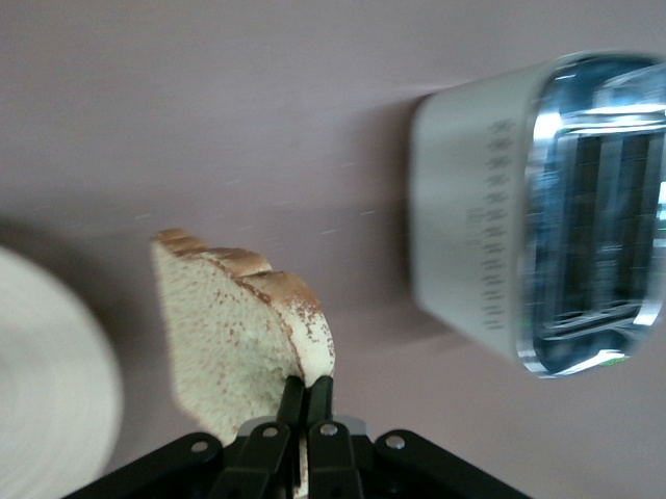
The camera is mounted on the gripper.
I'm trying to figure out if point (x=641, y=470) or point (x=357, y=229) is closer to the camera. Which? point (x=357, y=229)
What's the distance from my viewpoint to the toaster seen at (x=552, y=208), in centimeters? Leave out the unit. 28.3
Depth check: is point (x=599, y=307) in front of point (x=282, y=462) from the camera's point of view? Nope.
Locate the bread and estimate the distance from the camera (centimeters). (x=235, y=327), 16.1 centimeters
